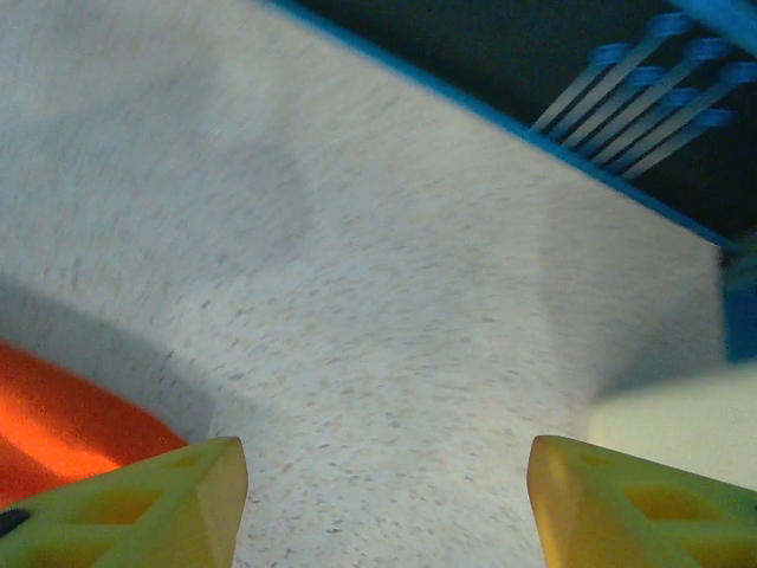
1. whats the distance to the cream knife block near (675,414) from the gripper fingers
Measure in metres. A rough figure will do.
0.26 meters
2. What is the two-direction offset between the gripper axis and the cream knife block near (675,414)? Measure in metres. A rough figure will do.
0.18 meters to the right, then 0.12 meters down
